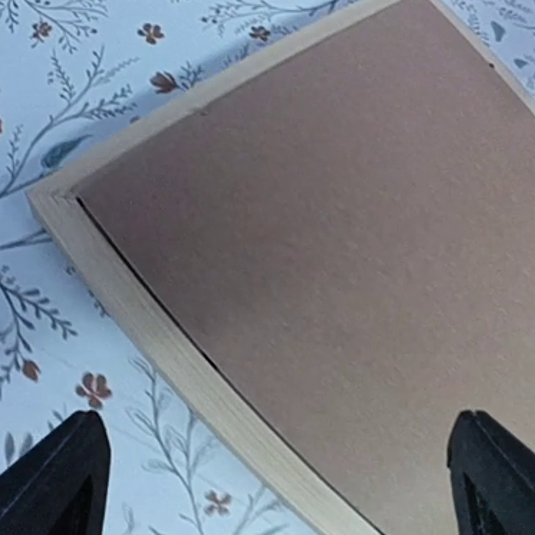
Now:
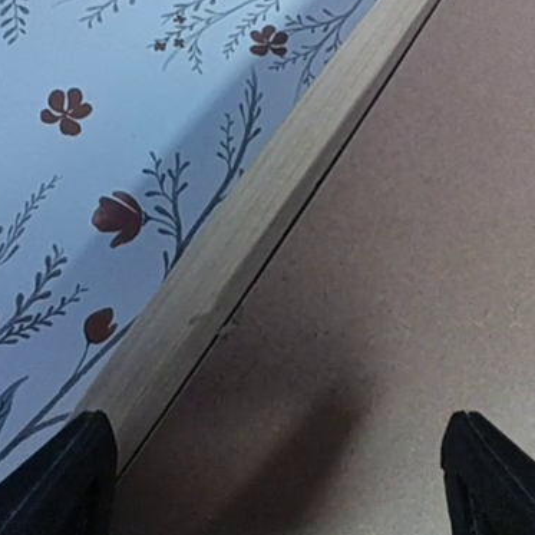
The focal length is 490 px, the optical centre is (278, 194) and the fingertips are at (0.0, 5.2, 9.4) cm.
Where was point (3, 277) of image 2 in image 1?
[97, 90]
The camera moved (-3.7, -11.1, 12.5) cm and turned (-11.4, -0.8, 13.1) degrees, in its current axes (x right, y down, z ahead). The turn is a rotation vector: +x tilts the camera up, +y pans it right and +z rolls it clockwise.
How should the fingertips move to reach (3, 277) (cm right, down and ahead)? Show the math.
In image 1: (97, 90)
Lens distortion: too large to triangulate
Depth ≈ 12.7 cm
Right of the camera ≈ -8.1 cm
Down from the camera ≈ 2.5 cm
Offset = (right, down, depth) - fingertips = (-8.1, 2.5, 12.7) - (0.0, 5.2, 9.4) = (-8.1, -2.7, 3.3) cm
Would the fingertips close on that exact spot? no
